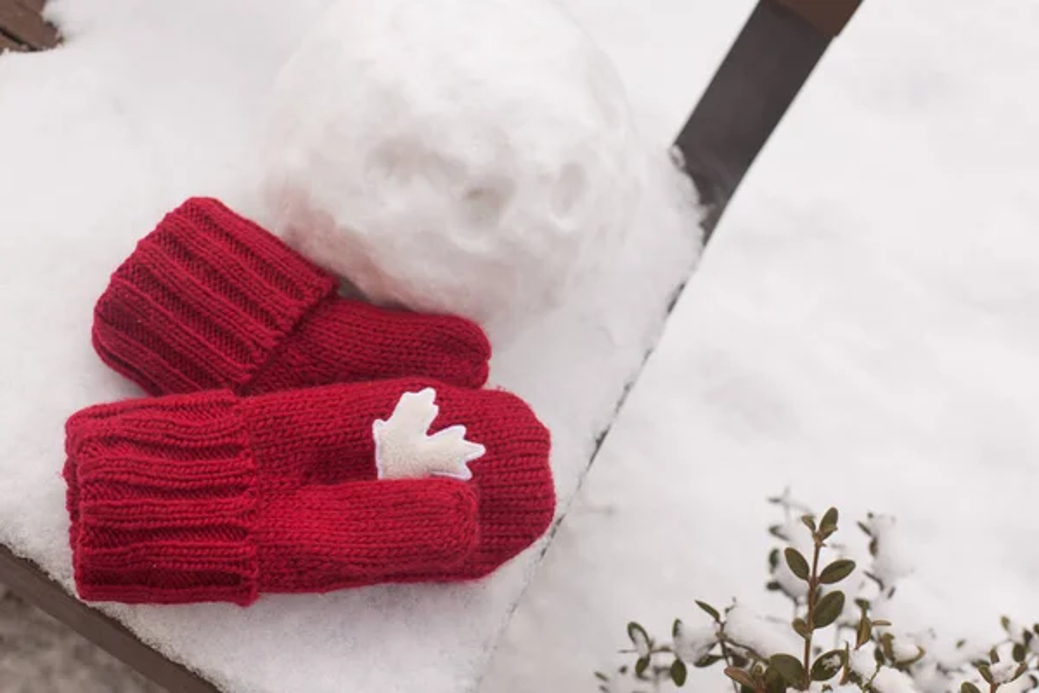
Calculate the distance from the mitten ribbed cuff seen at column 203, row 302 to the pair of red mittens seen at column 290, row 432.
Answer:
8.3cm
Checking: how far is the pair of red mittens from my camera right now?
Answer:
76.7cm
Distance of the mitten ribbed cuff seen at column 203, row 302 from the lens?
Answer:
78.2cm
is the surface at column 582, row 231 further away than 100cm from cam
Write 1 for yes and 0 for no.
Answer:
0
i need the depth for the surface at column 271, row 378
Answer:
79.4cm
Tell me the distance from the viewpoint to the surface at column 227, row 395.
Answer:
76.9cm
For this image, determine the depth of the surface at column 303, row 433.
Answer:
76.8cm
